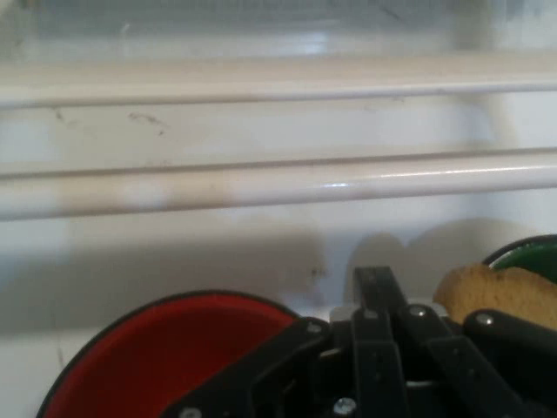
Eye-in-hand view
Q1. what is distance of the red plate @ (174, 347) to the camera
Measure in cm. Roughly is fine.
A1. 28cm

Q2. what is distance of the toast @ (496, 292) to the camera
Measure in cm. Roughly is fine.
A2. 27cm

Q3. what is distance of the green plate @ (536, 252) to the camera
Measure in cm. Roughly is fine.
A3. 30cm

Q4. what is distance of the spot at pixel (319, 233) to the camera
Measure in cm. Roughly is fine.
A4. 35cm

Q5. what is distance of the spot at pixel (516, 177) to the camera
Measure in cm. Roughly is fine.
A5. 24cm

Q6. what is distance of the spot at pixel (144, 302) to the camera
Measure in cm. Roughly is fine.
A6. 32cm

